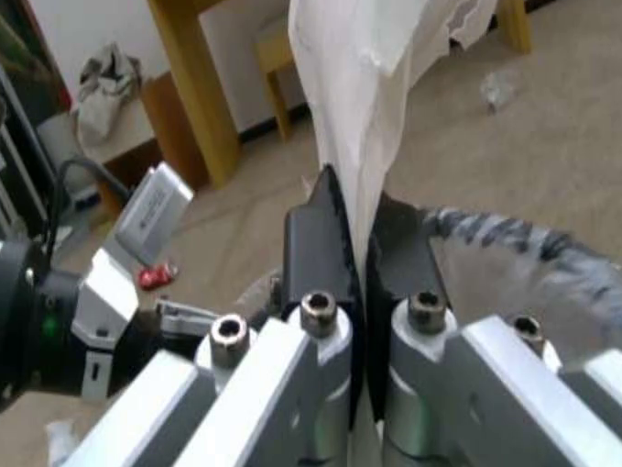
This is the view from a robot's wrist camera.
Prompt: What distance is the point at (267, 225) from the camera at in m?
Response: 1.56 m.

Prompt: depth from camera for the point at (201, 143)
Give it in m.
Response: 2.00 m.

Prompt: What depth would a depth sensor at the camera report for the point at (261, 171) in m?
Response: 2.00 m.

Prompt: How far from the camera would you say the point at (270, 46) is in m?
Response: 1.96 m.

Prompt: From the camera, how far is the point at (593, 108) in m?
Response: 1.21 m.

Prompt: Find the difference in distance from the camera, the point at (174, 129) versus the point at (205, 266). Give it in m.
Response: 0.50 m.

